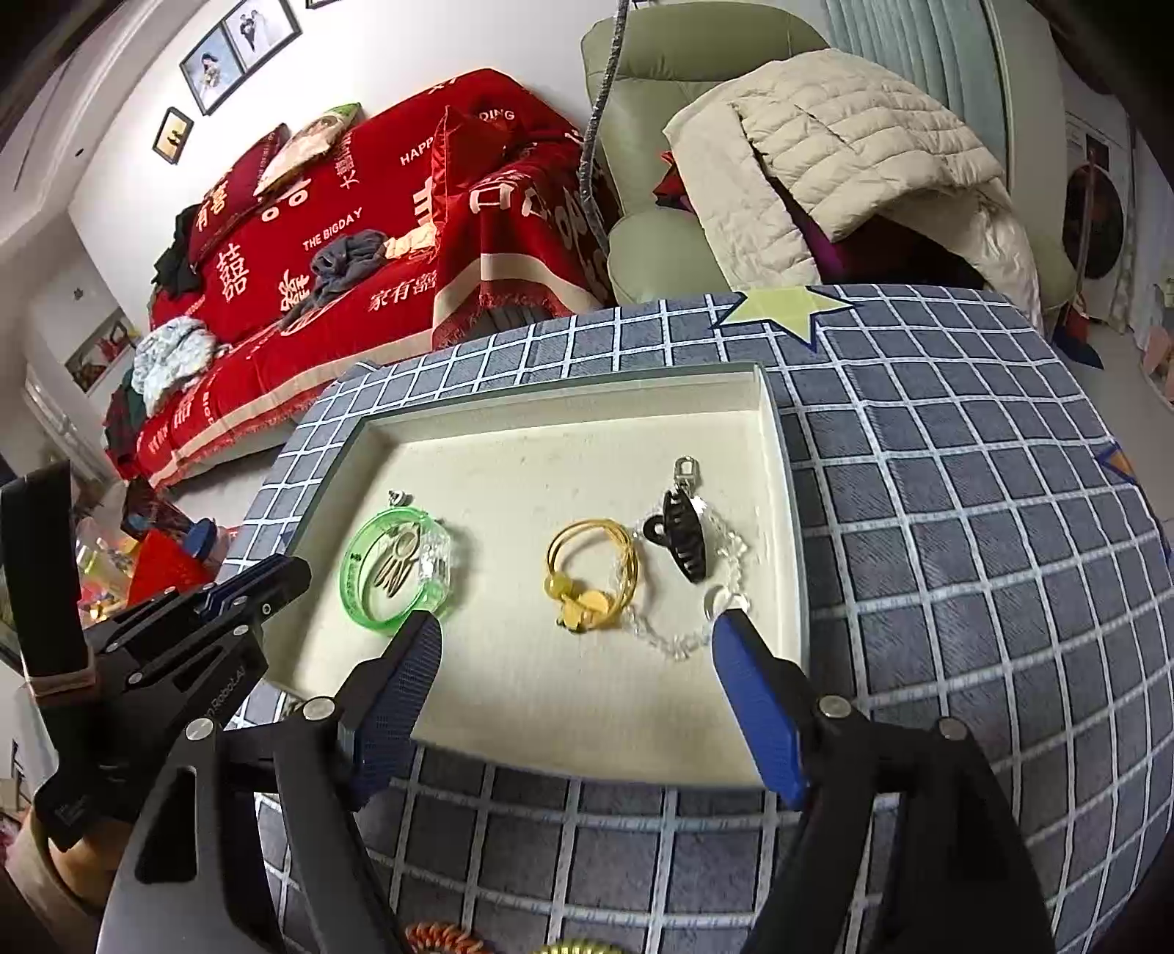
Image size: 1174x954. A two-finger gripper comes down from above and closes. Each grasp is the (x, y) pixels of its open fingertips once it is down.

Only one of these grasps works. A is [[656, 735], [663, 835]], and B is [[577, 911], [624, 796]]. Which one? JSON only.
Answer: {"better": "A", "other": "finger_hits_object"}

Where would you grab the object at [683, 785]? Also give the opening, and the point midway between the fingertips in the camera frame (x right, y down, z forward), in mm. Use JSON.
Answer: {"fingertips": [[666, 815], [674, 754]], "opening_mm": 25, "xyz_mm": [36, 105, 141]}

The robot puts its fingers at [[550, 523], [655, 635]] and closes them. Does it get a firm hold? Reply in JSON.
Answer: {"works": true}

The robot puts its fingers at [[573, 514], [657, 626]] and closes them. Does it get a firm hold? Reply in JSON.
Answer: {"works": true}

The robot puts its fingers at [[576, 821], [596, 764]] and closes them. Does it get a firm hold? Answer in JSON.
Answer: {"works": false, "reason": "blocked"}

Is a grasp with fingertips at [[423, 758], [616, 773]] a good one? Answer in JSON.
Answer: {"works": false, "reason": "blocked"}

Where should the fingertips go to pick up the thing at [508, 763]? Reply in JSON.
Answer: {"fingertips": [[505, 793], [517, 736]]}

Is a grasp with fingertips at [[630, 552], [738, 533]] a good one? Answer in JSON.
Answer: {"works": true}

